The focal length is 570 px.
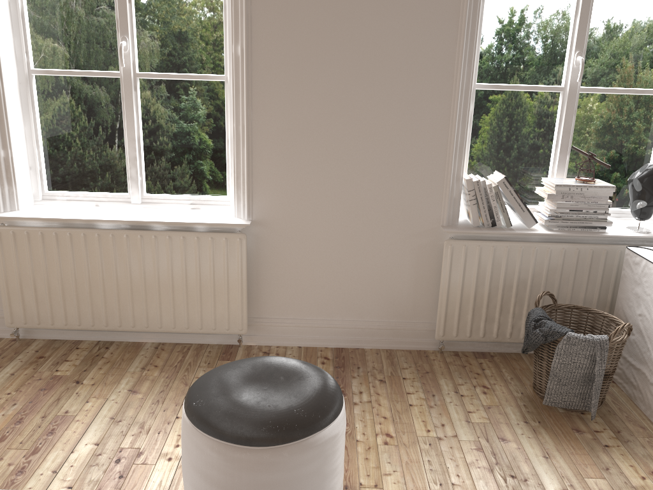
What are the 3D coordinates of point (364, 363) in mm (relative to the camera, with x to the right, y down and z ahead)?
(187, 586, 2785)

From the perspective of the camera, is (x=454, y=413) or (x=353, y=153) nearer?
(x=454, y=413)

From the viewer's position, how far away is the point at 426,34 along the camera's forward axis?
2.52 metres

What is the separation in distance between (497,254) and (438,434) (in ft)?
3.08

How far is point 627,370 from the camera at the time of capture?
2.58 meters

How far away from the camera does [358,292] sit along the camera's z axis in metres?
2.88

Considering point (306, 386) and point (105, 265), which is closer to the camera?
point (306, 386)

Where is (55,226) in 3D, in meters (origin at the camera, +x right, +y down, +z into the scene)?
(-1.31, -0.09, 2.75)

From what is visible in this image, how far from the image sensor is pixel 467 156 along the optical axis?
9.41 feet

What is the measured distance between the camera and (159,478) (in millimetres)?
1960

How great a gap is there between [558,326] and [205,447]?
1.53 meters

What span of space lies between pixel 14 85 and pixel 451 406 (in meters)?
2.52

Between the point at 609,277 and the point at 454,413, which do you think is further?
the point at 609,277

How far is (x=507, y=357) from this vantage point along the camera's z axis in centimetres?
290

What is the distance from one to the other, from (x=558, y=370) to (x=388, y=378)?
749mm

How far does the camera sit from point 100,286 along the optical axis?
9.14ft

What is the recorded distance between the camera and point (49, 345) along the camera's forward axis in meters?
2.87

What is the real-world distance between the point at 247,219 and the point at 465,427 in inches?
53.6

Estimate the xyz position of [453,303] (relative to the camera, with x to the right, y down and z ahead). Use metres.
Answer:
(0.63, 0.29, 2.81)

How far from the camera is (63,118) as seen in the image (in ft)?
9.30

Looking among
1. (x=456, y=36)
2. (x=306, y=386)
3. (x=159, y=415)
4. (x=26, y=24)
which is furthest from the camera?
(x=26, y=24)

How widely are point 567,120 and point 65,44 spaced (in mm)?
2481

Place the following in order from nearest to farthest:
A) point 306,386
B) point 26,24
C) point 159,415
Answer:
point 306,386, point 159,415, point 26,24
